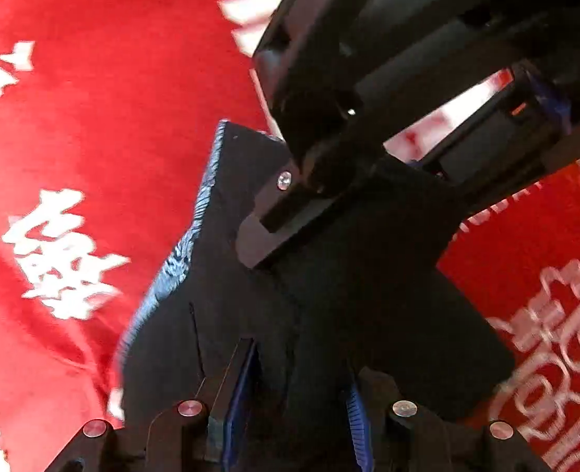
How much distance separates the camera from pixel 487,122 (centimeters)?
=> 8.8cm
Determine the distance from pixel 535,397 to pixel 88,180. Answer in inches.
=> 16.6in
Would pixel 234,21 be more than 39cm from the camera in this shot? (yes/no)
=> no
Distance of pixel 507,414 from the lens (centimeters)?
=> 15.9cm
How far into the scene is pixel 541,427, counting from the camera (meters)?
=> 0.141m
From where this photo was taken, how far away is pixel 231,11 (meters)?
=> 0.259m
